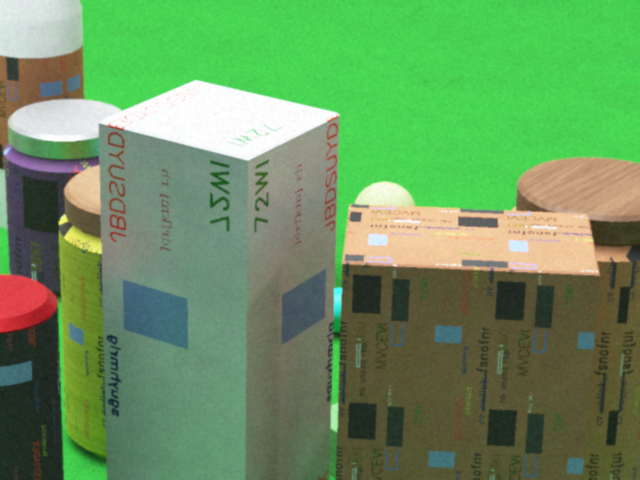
Depth estimate for pixel column 142, row 333, please.
78.9 cm

Depth estimate for pixel column 109, row 13, please.
164.8 cm

Depth estimate for pixel column 79, row 328, please.
90.0 cm

